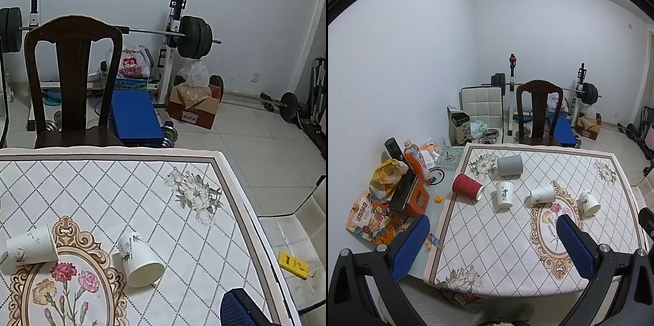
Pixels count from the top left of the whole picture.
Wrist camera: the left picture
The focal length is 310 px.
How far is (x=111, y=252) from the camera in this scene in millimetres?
595

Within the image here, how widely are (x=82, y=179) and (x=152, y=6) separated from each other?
1.972 meters

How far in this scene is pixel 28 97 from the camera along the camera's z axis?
2298 millimetres

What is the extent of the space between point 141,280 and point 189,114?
1982mm

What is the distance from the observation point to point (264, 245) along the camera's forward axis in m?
0.703

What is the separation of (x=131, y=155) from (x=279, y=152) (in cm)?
196.7

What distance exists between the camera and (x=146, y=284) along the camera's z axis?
55.2 cm

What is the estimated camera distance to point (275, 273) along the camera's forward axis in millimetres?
646

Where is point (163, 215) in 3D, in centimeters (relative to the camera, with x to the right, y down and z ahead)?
(0.1, 12.1, 70.4)

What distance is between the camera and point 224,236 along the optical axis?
0.697 metres

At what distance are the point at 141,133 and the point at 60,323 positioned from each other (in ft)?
4.740

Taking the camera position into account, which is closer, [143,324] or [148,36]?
[143,324]

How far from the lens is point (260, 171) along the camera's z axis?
2204mm

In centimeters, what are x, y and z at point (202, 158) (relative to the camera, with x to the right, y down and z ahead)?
(11.8, -1.4, 90.5)

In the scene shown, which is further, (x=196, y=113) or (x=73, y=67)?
(x=196, y=113)

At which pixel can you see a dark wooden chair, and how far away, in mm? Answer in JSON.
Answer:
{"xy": [74, 84], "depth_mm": 1302}

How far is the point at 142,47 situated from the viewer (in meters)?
2.391
